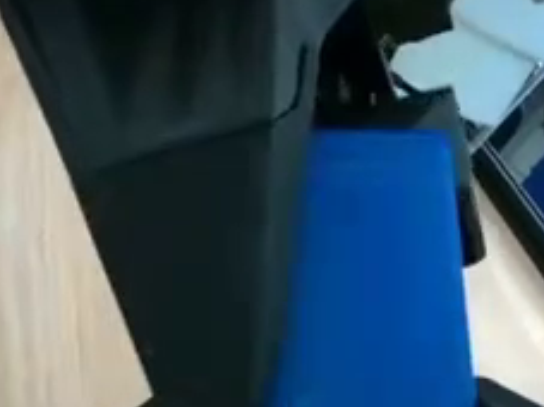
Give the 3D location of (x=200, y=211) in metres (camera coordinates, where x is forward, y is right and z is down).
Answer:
(0.094, -0.009, 0.001)

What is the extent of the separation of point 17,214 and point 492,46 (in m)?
0.375

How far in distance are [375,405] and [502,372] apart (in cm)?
32.6

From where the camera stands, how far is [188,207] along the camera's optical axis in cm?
9.5

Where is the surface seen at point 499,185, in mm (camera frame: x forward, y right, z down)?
(601, 173, -13)

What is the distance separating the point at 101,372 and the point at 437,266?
0.544 feet

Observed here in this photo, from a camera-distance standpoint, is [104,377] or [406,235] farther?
[104,377]

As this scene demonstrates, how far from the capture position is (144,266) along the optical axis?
94 mm

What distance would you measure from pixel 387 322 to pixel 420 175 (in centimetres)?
2.3

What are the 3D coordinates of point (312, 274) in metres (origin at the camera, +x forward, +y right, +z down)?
(0.102, 0.005, 0.009)

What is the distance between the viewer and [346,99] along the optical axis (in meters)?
0.152

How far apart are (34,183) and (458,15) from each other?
34.5 cm

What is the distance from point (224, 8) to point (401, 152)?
0.032 meters

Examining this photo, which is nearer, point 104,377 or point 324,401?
point 324,401

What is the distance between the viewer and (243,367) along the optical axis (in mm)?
88

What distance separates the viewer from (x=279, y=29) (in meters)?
0.100

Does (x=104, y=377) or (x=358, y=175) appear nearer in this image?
(x=358, y=175)

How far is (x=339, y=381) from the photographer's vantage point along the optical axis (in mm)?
95

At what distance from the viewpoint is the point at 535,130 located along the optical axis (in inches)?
125.59

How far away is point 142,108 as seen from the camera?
102 millimetres

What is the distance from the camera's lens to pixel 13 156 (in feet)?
1.010
